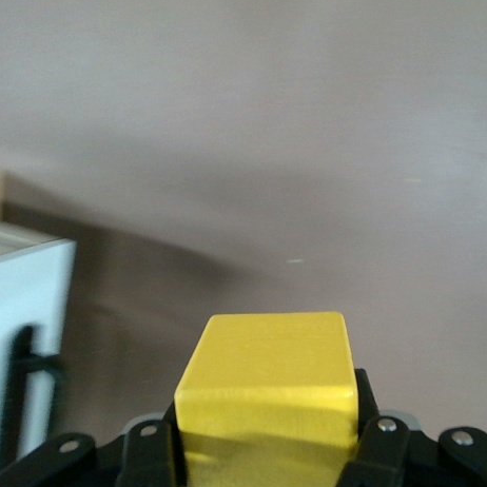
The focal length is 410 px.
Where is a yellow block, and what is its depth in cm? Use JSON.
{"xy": [266, 398], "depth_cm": 11.0}
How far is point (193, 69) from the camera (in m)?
0.390
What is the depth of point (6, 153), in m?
0.430
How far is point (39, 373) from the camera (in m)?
0.290
